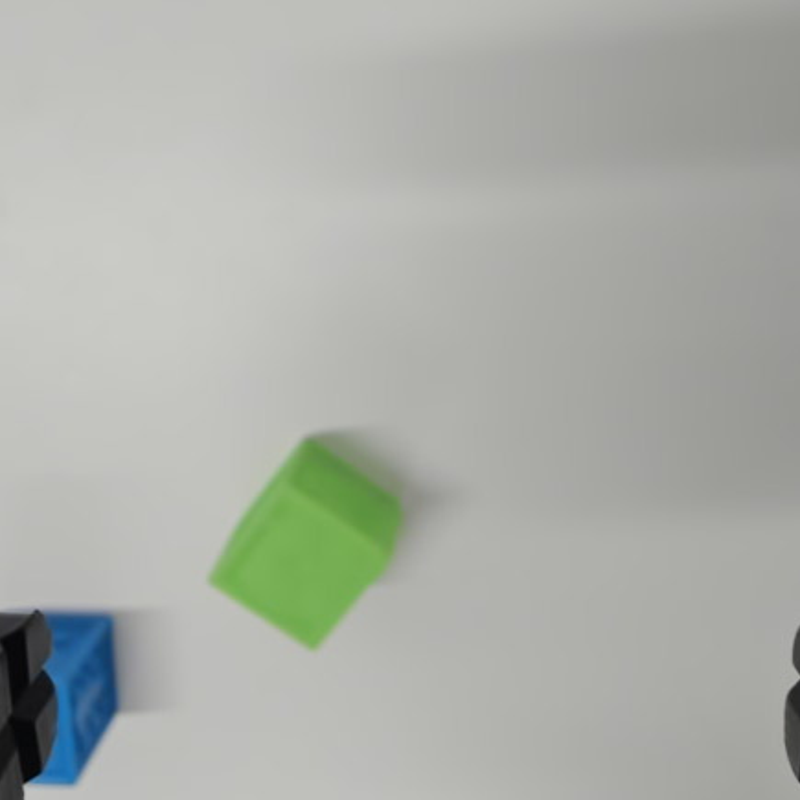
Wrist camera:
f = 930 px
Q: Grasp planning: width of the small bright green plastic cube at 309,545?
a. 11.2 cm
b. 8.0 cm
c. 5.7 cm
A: c.
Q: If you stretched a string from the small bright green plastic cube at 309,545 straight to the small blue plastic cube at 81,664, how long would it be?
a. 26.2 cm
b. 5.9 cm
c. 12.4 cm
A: c.
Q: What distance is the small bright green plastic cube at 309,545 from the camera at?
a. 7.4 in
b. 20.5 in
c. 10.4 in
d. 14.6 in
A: d.
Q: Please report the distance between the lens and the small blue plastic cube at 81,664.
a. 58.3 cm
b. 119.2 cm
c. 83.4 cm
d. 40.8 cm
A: d.
